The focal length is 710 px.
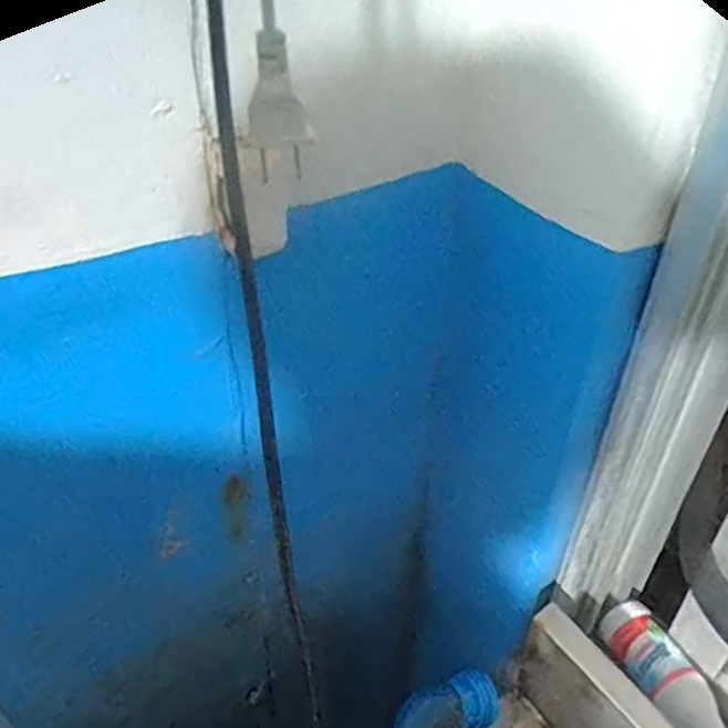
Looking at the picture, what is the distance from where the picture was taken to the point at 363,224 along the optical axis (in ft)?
1.43

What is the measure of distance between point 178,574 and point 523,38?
42.6cm

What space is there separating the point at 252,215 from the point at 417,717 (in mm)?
315

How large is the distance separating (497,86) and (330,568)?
0.42 metres

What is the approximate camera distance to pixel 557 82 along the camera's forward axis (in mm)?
455

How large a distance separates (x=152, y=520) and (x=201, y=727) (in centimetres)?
25.1

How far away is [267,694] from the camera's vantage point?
0.65 m

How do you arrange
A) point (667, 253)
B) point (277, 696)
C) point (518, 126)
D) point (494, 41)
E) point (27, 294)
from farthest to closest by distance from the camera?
point (277, 696), point (518, 126), point (494, 41), point (667, 253), point (27, 294)

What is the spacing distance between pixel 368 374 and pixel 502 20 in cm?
25.2

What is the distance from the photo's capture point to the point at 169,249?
1.213 ft

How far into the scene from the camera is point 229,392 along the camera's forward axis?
1.519 ft

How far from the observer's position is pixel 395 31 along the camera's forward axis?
37.9 cm

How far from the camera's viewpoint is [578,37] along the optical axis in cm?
44.1

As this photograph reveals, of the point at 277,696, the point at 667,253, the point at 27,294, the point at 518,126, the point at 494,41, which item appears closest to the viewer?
the point at 27,294

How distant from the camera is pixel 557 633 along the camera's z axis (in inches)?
18.92

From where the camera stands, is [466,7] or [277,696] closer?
[466,7]

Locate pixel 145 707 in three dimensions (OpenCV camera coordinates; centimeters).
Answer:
(-17.5, 27.4, 56.6)

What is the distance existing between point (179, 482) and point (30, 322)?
167 mm

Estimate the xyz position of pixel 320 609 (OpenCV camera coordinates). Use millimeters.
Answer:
(-40, 226, 654)

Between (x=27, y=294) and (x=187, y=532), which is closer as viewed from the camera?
(x=27, y=294)

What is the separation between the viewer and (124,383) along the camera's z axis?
1.420 ft

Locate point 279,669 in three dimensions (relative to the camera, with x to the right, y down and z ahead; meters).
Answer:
(-0.077, 0.279, 0.647)
